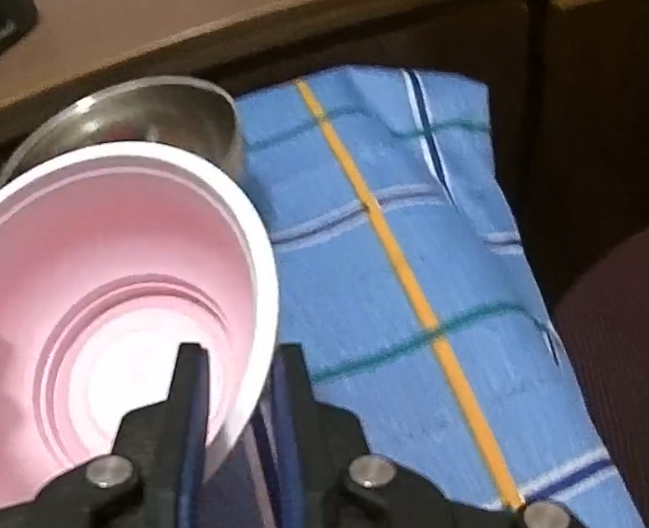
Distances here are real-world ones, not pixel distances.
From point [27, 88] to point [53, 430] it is 11 in.
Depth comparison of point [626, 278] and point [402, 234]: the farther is point [626, 278].
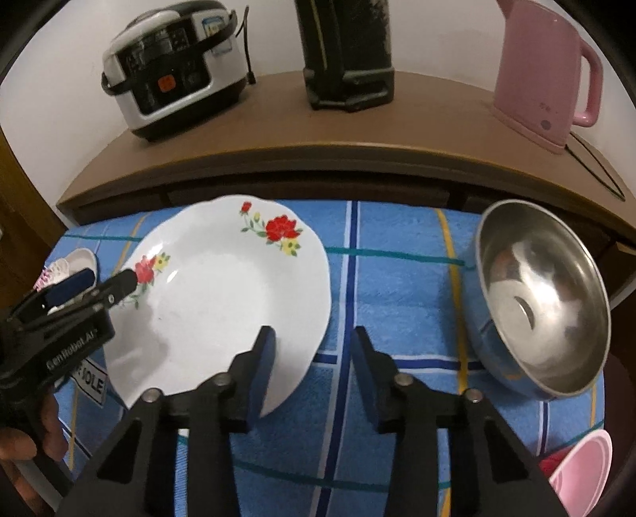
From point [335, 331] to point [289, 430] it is 3 in.
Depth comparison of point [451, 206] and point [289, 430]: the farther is point [451, 206].
